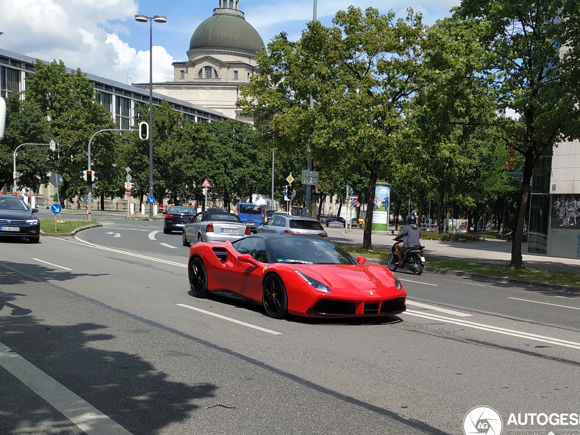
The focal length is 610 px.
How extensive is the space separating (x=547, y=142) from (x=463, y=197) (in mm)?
37172

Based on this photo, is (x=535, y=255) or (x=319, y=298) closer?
(x=319, y=298)

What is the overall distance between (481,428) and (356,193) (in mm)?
72894

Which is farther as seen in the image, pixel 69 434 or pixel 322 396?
pixel 322 396

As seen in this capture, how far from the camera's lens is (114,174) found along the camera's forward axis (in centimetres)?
6711

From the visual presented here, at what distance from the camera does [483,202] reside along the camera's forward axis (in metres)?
59.4

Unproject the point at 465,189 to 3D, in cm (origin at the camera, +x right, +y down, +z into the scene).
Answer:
(1616, -258, 5555)

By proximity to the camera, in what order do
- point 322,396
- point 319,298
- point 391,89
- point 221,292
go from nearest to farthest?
point 322,396, point 319,298, point 221,292, point 391,89

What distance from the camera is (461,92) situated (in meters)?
17.9

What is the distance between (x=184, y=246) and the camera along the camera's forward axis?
78.0ft

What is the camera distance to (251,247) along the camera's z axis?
947 cm

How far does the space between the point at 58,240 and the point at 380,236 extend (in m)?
26.7

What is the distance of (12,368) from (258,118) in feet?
91.8

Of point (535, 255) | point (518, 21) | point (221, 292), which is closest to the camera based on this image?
point (221, 292)

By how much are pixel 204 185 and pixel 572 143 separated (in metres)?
27.1

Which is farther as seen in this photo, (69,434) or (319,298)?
(319,298)

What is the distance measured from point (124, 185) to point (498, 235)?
47.5 metres

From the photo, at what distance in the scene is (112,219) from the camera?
168 ft

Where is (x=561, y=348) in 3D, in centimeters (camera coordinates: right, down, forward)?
(314, 152, 698)

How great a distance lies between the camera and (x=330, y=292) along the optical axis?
7.77 meters

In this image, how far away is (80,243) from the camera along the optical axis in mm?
23635

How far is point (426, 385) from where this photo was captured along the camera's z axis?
203 inches

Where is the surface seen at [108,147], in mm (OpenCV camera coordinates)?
(-19150, -7359, 63995)
